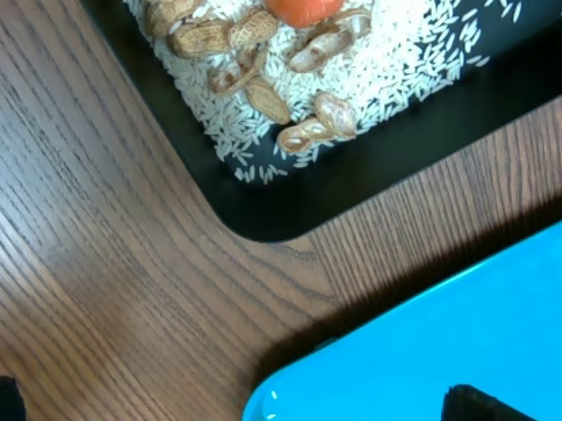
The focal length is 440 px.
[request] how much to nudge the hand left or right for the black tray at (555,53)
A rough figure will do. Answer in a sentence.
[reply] Measured left/right from the fingertips, the black tray at (555,53) sits 13 cm to the right.
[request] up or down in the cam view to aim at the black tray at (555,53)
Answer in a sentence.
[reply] Seen from the hand camera, aiming at the black tray at (555,53) calls for a shift up.
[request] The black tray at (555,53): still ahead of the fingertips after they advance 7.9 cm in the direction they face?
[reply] yes
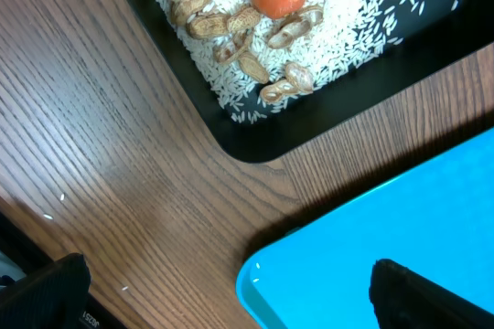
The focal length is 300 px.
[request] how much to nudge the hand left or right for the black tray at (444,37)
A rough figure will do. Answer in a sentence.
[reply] Measured left/right from the fingertips, the black tray at (444,37) sits 12 cm to the right.
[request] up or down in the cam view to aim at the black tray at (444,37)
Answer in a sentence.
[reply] Seen from the hand camera, aiming at the black tray at (444,37) calls for a shift up.
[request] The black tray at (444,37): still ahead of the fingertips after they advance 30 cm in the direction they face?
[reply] no
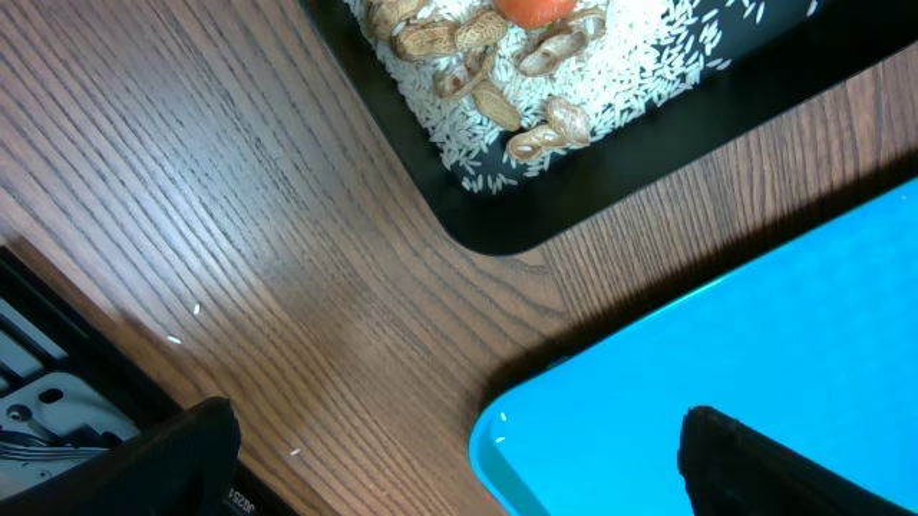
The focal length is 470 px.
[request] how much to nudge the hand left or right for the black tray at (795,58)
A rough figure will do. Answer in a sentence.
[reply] Measured left/right from the fingertips, the black tray at (795,58) sits 12 cm to the right.
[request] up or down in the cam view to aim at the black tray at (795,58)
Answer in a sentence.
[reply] Seen from the hand camera, aiming at the black tray at (795,58) calls for a shift up.
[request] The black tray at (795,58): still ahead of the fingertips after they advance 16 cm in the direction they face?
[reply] no
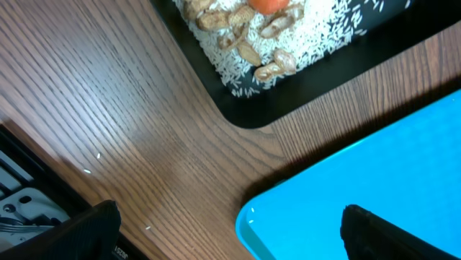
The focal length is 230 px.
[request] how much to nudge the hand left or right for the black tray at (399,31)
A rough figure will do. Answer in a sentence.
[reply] Measured left/right from the fingertips, the black tray at (399,31) sits 12 cm to the right.
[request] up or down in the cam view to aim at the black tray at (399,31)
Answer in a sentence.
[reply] Seen from the hand camera, aiming at the black tray at (399,31) calls for a shift up.
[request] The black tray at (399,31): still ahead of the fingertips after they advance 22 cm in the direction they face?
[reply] no
